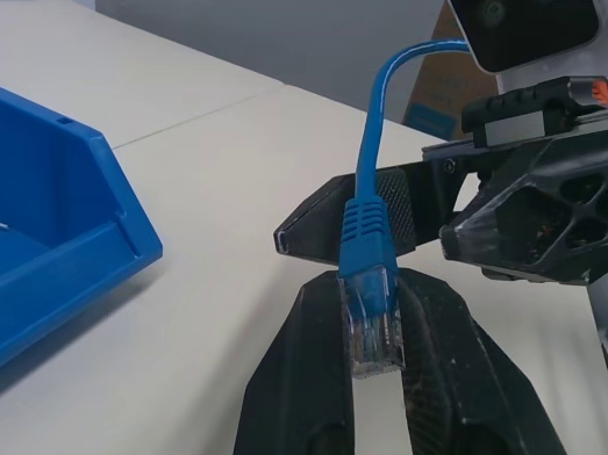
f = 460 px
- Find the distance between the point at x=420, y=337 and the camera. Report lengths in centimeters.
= 7.2
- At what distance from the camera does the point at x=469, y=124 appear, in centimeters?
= 15.8
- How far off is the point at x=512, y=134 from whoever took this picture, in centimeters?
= 14.5
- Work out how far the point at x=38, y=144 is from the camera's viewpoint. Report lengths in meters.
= 0.224
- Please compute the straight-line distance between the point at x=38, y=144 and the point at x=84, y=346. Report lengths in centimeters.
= 9.8
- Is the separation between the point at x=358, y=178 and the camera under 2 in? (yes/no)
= No
